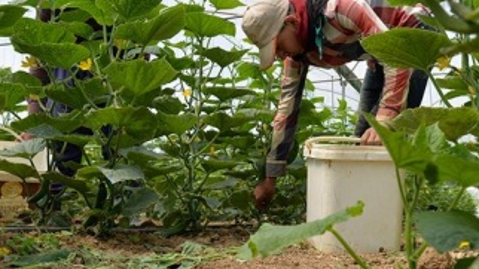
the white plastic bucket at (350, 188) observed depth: 235 cm.
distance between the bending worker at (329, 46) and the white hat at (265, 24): 27 cm.
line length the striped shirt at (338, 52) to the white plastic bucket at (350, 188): 75 cm.
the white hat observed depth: 275 cm.
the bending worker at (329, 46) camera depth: 292 cm.
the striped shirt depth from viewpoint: 296 cm.
